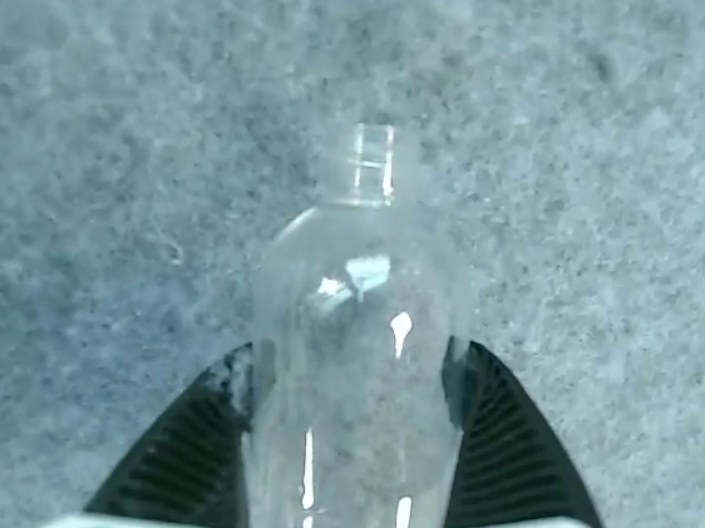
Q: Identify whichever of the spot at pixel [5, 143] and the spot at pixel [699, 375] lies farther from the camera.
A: the spot at pixel [699, 375]
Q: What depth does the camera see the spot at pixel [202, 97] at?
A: 14 cm
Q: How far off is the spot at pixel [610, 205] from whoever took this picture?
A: 16 cm
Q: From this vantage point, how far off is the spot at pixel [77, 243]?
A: 14 cm
